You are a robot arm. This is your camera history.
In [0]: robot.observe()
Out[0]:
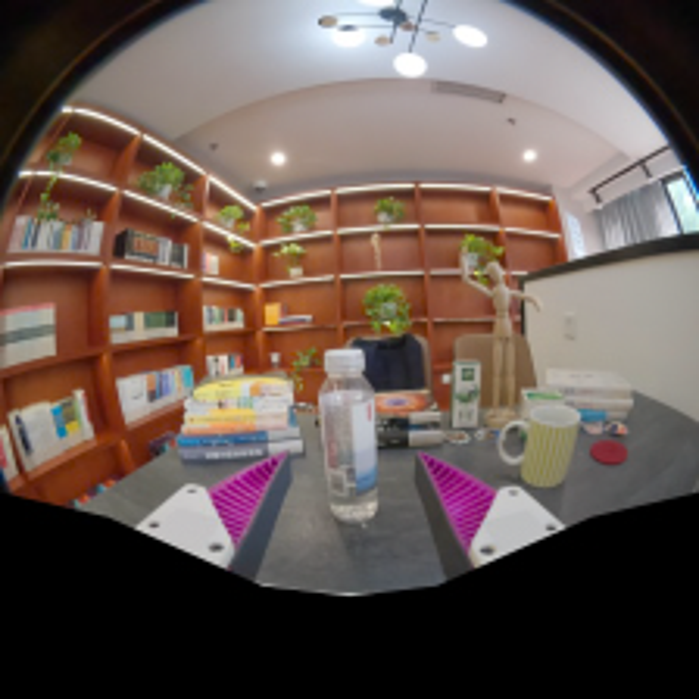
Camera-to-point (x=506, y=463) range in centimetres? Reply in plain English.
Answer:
Point (x=506, y=463) sits about 33 cm away.
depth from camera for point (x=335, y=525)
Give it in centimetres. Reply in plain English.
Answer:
It's roughly 25 cm from the lens.
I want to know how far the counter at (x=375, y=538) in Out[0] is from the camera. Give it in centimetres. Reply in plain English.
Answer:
Close to 23 cm.
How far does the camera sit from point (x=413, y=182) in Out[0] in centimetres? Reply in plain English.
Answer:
Close to 225 cm.
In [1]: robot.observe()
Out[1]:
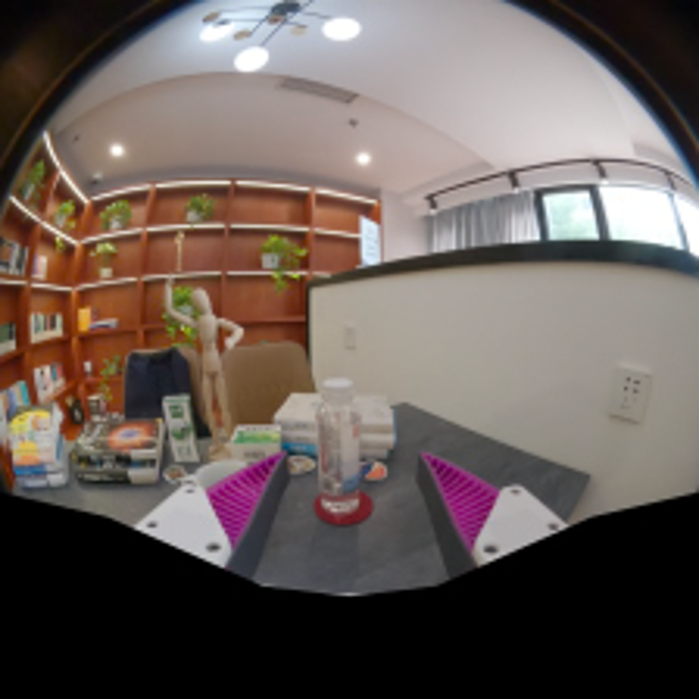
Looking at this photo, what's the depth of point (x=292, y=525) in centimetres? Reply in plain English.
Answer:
31 cm.
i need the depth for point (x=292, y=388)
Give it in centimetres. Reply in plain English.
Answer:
112 cm or so.
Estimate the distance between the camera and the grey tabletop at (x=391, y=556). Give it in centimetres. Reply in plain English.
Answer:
26 cm.
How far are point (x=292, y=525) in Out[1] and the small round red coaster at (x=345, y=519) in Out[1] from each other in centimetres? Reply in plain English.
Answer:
~7 cm
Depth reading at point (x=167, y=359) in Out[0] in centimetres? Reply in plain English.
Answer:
Point (x=167, y=359) in Out[0] sits about 174 cm away.
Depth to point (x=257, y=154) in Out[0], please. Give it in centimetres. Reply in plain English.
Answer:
182 cm or so.
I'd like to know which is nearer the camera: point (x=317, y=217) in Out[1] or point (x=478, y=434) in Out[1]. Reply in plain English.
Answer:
Point (x=478, y=434) in Out[1], by the look of it.
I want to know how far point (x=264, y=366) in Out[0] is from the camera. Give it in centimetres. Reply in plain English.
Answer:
Depth: 276 cm.
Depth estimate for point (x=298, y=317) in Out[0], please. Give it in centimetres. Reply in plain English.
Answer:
Around 271 cm.
